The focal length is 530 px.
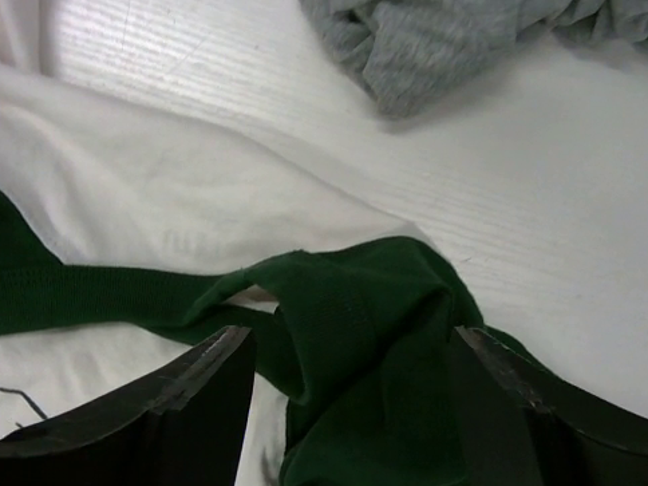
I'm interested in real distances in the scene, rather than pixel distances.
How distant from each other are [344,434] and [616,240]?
0.589 ft

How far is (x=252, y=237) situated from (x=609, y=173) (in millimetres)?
182

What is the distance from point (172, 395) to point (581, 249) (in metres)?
0.232

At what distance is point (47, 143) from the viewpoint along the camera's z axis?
22.2 cm

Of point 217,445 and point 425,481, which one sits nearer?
point 217,445

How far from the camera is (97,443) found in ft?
0.223

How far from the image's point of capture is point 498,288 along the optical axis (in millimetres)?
259

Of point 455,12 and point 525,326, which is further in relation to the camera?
point 525,326

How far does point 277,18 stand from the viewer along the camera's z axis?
0.800 feet

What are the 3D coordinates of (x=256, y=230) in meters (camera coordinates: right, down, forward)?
(-0.028, -0.005, 0.226)

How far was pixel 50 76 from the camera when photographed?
0.236 meters

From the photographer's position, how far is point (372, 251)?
207mm

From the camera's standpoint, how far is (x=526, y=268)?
260mm

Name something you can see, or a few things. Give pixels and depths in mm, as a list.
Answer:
- counter (529, 201): 258 mm

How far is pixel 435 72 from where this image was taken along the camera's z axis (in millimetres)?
218

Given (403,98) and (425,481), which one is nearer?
(425,481)

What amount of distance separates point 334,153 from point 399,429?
5.12 inches

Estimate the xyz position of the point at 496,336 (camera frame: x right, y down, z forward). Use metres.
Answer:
(0.083, 0.045, 0.249)
